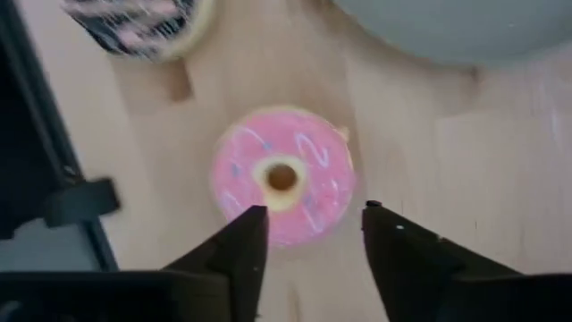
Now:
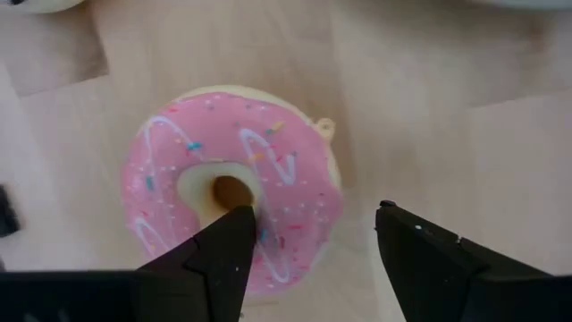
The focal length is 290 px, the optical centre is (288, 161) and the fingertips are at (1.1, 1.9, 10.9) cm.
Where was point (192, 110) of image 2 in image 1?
[266, 123]
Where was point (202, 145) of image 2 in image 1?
[271, 144]
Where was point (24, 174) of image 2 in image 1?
[127, 170]
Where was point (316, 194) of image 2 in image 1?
[341, 174]
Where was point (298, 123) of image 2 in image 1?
[331, 130]
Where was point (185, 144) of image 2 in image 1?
[261, 144]
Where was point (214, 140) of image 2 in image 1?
[279, 141]
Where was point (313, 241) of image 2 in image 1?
[338, 205]
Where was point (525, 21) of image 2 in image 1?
[465, 67]
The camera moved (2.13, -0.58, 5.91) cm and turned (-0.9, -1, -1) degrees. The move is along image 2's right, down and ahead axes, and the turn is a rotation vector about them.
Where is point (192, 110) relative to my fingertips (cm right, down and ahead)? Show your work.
Match in image 1: (266, 123)
Lens distortion: small
Corrected for the turn = (266, 123) rotated by (0.9, 1, 1) degrees = (272, 118)
Disparity in x = 272 - 192 = 80 px
Pixels from centre = 272 - 288 = -16 px
Depth = (focal length * move right - pixels from centre * move ahead) / disparity = (290 * 2.13 - (-16) * 5.91) / 80 = (617.7 - (-94.56)) / 80 = 712.26 / 80 = 8.9 cm
Right of the camera = (x - centre x) * depth / focal length = (192 - 288) * 8.9 / 290 = -2.9 cm
Down from the camera = (y - centre y) * depth / focal length = (110 - 161) * 8.9 / 290 = -1.6 cm
Offset = (right, down, depth) - fingertips = (-2.9, -1.6, 8.9) - (1.1, 1.9, 10.9) = (-4.0, -3.5, -2.0) cm
Between the fingers? no
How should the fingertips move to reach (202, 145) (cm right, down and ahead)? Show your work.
Match in image 1: (271, 144)
Lens distortion: small
Corrected for the turn = (271, 144) rotated by (0.9, 1, 1) degrees = (276, 139)
Disparity in x = 276 - 202 = 74 px
Pixels from centre = 276 - 288 = -12 px
Depth = (focal length * move right - pixels from centre * move ahead) / disparity = (290 * 2.13 - (-12) * 5.91) / 74 = (617.7 - (-70.92)) / 74 = 688.62 / 74 = 9.3 cm
Right of the camera = (x - centre x) * depth / focal length = (202 - 288) * 9.3 / 290 = -2.8 cm
Down from the camera = (y - centre y) * depth / focal length = (145 - 161) * 9.3 / 290 = -0.5 cm
Offset = (right, down, depth) - fingertips = (-2.8, -0.5, 9.3) - (1.1, 1.9, 10.9) = (-3.9, -2.4, -1.6) cm
Between the fingers? no
